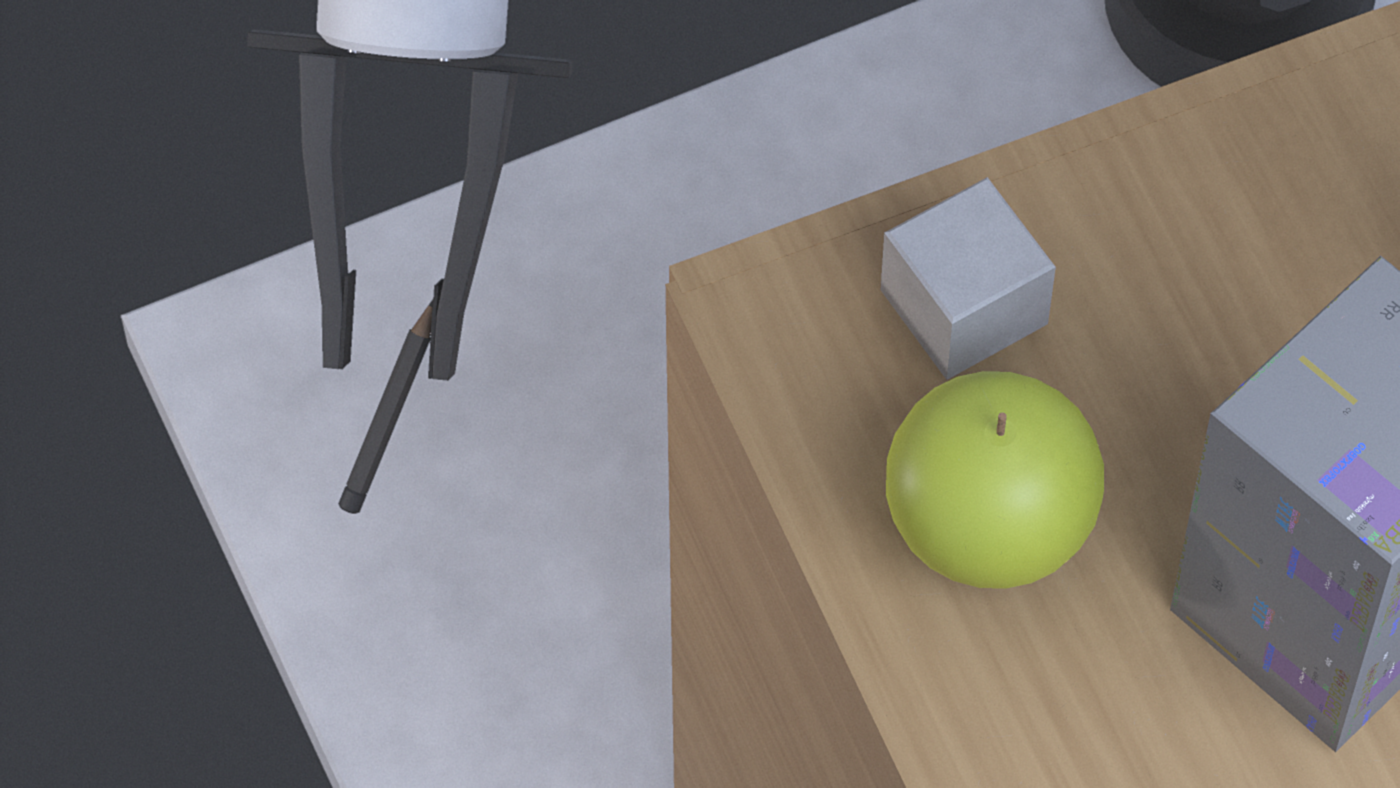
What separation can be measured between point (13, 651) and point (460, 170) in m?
0.409

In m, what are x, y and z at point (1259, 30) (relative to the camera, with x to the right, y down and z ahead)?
(0.237, -0.154, 1.909)

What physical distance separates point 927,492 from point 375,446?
413 mm

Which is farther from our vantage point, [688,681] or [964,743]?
[688,681]

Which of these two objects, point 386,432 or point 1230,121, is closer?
point 1230,121

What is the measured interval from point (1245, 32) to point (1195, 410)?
534 mm

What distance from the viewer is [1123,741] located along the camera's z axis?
1351 millimetres

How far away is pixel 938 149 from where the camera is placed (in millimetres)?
1922

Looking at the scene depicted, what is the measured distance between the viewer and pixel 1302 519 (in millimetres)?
1260

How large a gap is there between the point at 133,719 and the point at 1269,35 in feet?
3.083

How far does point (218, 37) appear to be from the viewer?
2.800 meters

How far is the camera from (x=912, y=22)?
6.408 ft

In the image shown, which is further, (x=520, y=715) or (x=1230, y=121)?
(x=520, y=715)

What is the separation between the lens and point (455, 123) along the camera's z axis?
276.9cm

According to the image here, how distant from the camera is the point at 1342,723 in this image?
1331mm

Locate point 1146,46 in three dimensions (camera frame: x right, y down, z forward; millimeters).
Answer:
(190, -148, 1918)

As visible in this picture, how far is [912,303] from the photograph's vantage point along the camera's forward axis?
1402 millimetres

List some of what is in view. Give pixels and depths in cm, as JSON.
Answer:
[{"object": "block", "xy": [967, 278], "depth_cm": 138.3}, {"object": "box", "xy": [1307, 517], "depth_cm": 125.7}]
